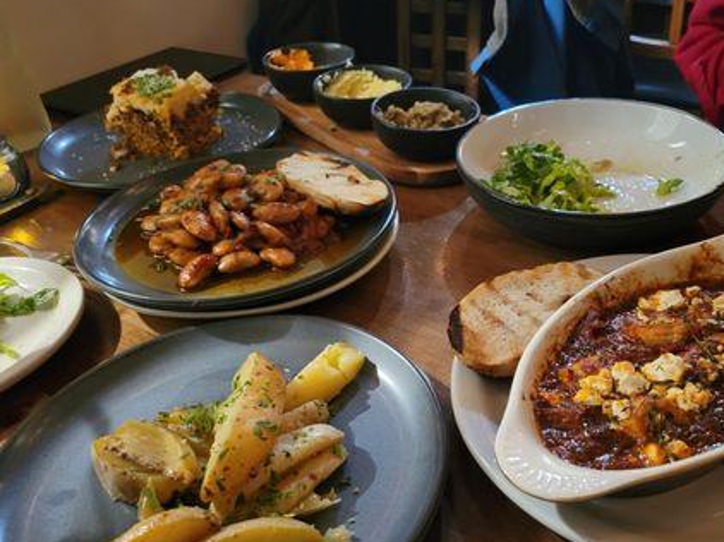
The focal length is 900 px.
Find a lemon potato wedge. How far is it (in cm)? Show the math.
Location: (242, 433)
Opposite edges: (215, 515), (268, 361)
Apparent size = √((268 − 215)² + (515 − 361)²) = 163 px
Real size ≈ 8.4 cm
Distance from the camera = focal length × real size / apparent size = 900 × 8.4 / 163 = 46.4 cm
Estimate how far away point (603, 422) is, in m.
0.46
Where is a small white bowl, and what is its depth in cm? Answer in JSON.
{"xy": [627, 283], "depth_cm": 53.7}
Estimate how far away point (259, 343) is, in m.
0.56
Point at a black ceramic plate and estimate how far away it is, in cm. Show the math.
Location: (253, 289)
Opposite edges: (74, 254), (380, 244)
Apparent size = √((380 − 74)² + (254 − 244)²) = 306 px
Real size ≈ 21.6 cm
Distance from the camera = focal length × real size / apparent size = 900 × 21.6 / 306 = 63.5 cm
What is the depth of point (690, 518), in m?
0.45
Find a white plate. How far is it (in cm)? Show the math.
Location: (277, 306)
Opposite edges: (112, 299), (393, 244)
Apparent size = √((393 − 112)² + (299 − 244)²) = 286 px
Real size ≈ 20.7 cm
Distance from the camera = focal length × real size / apparent size = 900 × 20.7 / 286 = 65.1 cm
